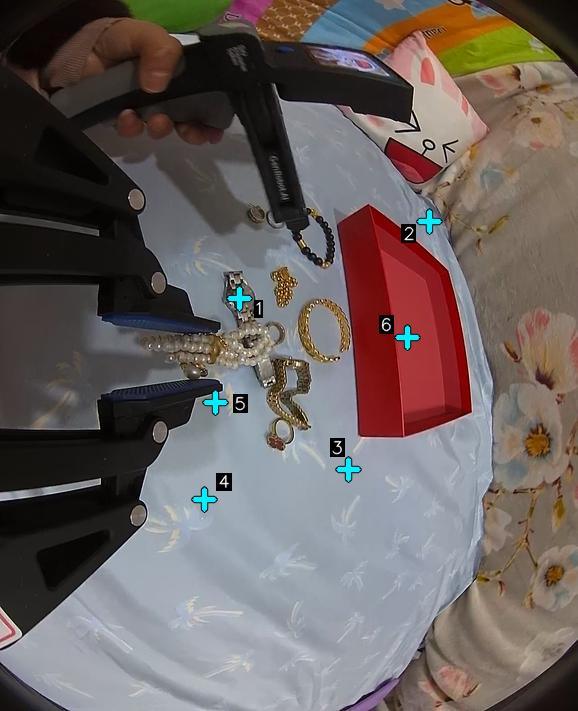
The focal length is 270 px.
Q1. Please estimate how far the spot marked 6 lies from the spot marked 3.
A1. approx. 19.9 centimetres

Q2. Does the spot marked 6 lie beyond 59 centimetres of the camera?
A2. nope

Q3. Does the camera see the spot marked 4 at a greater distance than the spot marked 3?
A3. nope

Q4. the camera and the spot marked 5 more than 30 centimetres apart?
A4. nope

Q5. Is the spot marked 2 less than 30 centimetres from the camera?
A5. nope

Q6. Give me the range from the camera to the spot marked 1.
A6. approx. 19.3 centimetres

